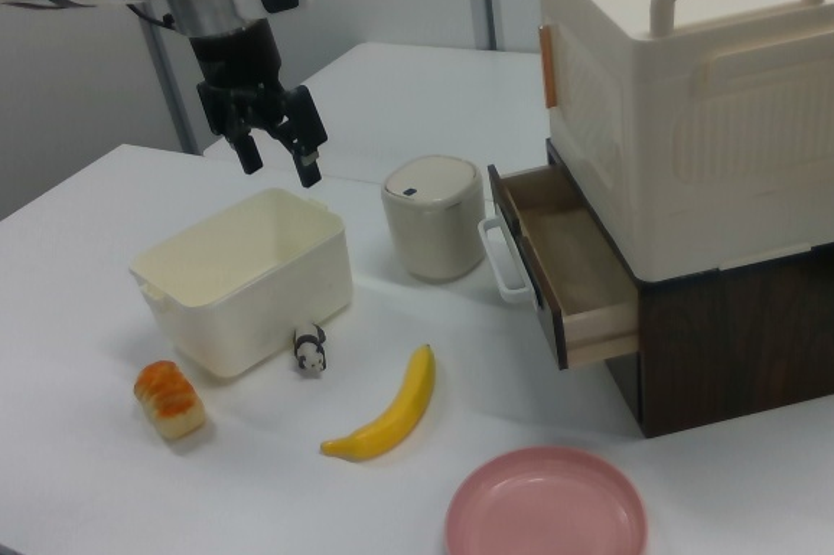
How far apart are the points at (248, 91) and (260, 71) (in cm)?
3.2
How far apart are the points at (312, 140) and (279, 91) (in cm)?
5.6
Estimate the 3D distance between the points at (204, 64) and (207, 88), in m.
0.072
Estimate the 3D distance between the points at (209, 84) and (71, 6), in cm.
13.7
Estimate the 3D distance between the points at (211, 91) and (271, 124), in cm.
9.4
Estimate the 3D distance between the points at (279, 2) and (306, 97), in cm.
9.0
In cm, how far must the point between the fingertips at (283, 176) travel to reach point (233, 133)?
6.7
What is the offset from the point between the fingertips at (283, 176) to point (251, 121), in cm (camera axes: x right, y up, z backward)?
-2.3, 5.1, 4.2
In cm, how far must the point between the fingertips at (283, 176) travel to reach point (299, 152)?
7.1
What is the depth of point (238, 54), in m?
0.801
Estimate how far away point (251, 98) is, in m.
0.845
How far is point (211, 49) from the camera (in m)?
0.798
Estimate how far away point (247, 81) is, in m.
0.815
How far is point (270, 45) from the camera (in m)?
0.824
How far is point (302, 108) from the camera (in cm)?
82.3
